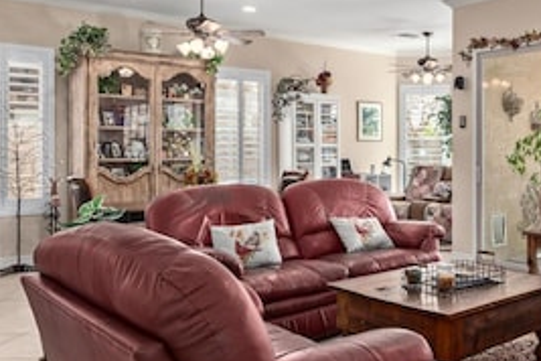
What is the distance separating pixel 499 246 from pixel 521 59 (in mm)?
1950

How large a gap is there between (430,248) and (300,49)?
16.2 feet

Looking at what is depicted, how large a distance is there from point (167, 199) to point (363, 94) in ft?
19.0

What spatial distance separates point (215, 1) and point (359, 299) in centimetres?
451

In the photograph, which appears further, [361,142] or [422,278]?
[361,142]

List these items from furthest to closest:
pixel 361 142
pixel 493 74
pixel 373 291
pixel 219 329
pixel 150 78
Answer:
pixel 361 142 → pixel 150 78 → pixel 493 74 → pixel 373 291 → pixel 219 329

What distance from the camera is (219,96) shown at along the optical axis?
831cm

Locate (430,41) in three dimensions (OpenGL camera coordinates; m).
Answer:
(2.37, 2.05, -9.04)

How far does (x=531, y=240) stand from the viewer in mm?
4879

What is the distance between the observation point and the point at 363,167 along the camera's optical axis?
388 inches

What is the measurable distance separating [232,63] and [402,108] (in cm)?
313

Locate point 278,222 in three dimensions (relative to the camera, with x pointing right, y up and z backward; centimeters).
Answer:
(9, -30, -480)

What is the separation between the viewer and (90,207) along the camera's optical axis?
482 centimetres

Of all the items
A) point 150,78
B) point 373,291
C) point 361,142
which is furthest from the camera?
point 361,142

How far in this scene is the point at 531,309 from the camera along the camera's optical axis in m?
3.36

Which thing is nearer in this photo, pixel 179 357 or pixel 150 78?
pixel 179 357

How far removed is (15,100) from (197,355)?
606 centimetres

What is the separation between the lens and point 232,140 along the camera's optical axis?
8.38 meters

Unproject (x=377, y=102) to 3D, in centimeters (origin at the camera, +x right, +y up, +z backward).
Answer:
(173, 124, -996)

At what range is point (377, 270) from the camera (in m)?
4.51

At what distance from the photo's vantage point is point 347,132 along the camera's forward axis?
9620 millimetres

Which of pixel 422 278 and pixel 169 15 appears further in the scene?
pixel 169 15

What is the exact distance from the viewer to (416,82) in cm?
925
